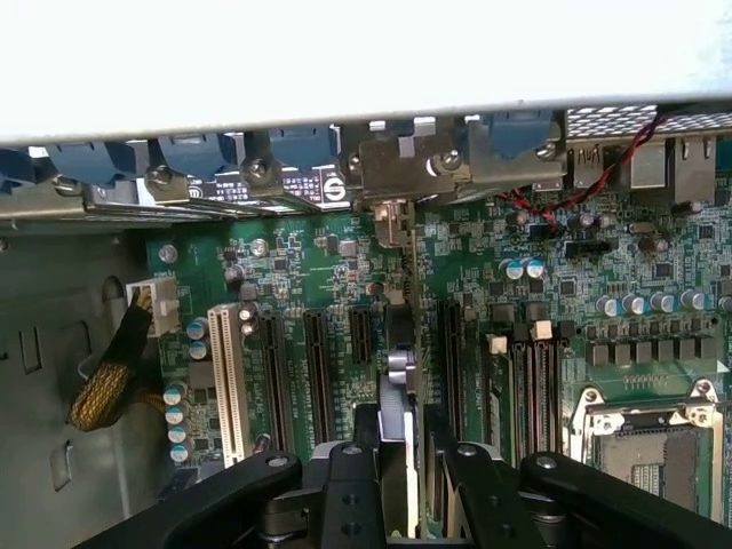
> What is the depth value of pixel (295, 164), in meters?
Roughly 0.085 m.
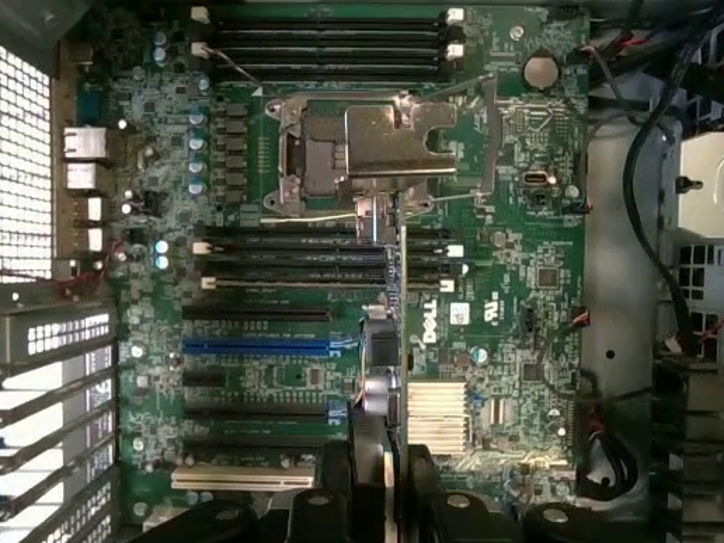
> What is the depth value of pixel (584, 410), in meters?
Roughly 0.339 m.
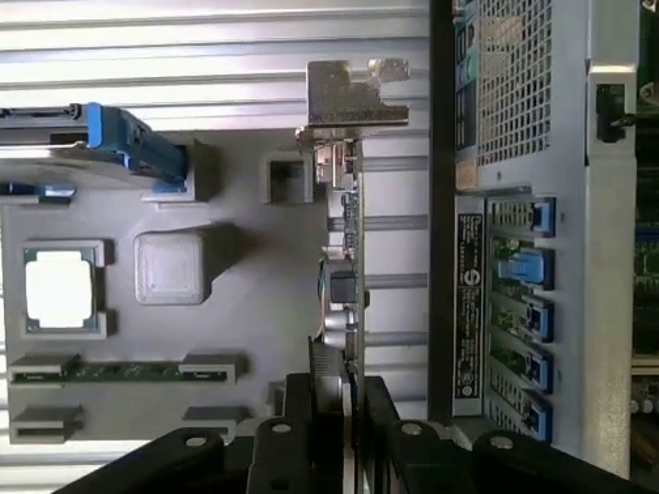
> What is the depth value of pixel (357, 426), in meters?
Roughly 0.132 m.
